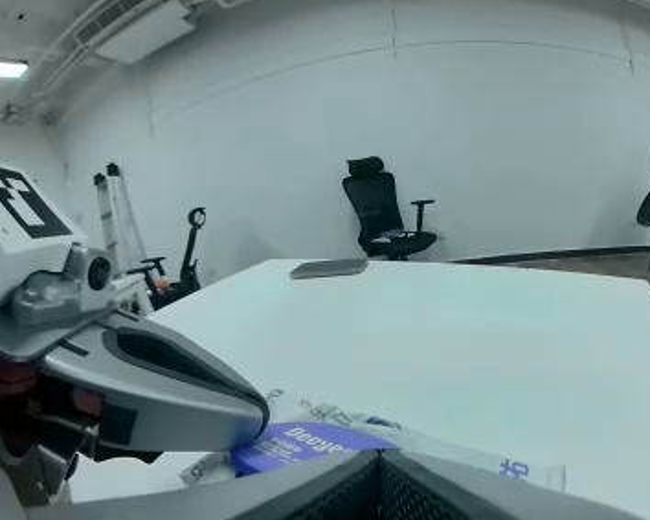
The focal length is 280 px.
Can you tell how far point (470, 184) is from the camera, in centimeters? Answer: 228.5
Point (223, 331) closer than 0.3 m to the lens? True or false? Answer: false
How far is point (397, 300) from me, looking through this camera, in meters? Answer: 0.399
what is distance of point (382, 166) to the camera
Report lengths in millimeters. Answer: 2402
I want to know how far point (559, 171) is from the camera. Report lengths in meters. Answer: 2.033
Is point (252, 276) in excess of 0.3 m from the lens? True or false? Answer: true
